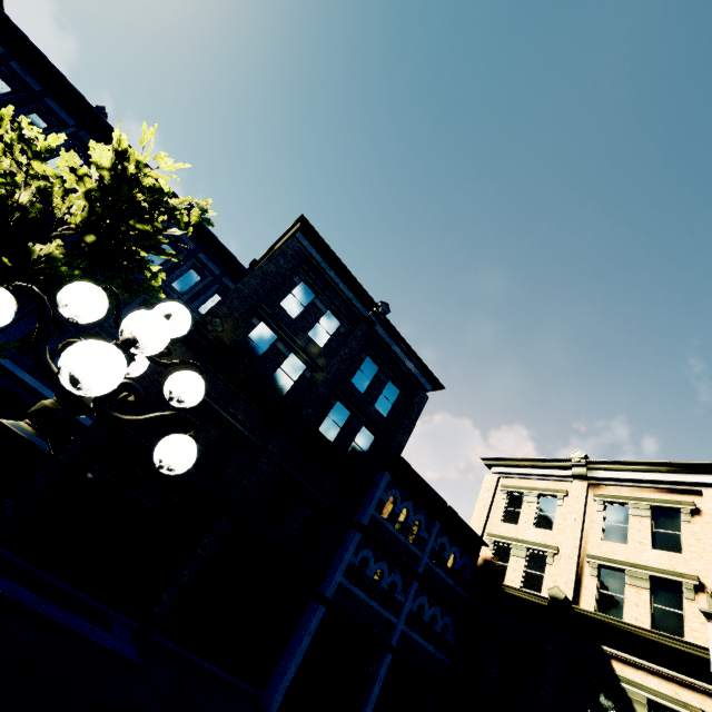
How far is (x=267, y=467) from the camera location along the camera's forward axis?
13.5 m

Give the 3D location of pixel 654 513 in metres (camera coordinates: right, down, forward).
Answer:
(13.13, 6.92, 15.65)

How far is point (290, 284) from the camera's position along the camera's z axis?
16.0 meters

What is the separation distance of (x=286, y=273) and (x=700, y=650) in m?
20.0

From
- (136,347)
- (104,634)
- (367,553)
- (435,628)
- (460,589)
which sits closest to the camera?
(136,347)

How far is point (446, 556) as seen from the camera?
17531 millimetres

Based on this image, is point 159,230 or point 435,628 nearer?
point 159,230

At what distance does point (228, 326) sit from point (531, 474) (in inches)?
724

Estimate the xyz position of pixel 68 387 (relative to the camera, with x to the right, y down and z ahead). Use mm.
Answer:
(-1210, 133, 1498)

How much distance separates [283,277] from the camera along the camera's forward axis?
15.8 m

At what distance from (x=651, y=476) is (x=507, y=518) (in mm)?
7138

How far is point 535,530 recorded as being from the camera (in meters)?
18.3

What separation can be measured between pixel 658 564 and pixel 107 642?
18.9 meters

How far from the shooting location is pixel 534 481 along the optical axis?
20344mm

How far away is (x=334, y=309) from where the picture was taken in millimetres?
16969

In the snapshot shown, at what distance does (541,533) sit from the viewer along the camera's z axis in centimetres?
1800

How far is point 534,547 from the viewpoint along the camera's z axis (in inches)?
690

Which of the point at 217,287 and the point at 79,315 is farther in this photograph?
the point at 217,287

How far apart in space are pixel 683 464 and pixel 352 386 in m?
15.0

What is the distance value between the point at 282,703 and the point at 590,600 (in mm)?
12657

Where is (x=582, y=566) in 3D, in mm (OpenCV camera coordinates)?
(10100, 9406, 15883)

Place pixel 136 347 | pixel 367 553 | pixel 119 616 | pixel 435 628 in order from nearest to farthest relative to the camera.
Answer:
pixel 136 347 < pixel 119 616 < pixel 367 553 < pixel 435 628

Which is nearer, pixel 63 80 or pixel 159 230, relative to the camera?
pixel 159 230
